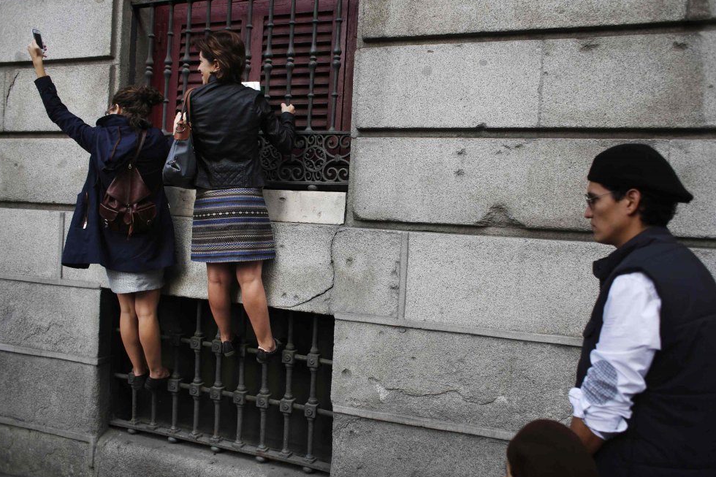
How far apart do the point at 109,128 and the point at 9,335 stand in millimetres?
2063

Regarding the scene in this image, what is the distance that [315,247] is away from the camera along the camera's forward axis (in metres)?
3.96

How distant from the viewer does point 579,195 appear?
341cm

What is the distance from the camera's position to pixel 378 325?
377cm

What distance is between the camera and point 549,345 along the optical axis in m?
3.42

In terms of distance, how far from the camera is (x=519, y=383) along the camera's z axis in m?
3.47

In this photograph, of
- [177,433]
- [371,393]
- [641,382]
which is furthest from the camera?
[177,433]

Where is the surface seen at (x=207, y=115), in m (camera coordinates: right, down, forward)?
(-0.91, -0.75, 3.82)

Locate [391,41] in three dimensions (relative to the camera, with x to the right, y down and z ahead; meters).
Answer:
(0.21, -1.20, 3.83)

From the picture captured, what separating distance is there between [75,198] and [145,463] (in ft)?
6.52

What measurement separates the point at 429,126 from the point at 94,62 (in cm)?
265

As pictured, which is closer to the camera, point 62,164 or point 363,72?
point 363,72

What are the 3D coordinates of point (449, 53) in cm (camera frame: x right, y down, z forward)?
(53, -108, 367)

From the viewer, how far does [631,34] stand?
3330mm

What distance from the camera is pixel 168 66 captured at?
4579 millimetres

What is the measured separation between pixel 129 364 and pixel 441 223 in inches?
108

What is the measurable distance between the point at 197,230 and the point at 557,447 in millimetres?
2836

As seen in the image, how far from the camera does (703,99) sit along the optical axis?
3.20 meters

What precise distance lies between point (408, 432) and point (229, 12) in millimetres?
3065

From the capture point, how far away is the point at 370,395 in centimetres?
378

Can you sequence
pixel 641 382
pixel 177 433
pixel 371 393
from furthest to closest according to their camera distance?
pixel 177 433 → pixel 371 393 → pixel 641 382

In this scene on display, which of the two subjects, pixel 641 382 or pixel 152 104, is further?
pixel 152 104

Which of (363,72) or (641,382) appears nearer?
(641,382)
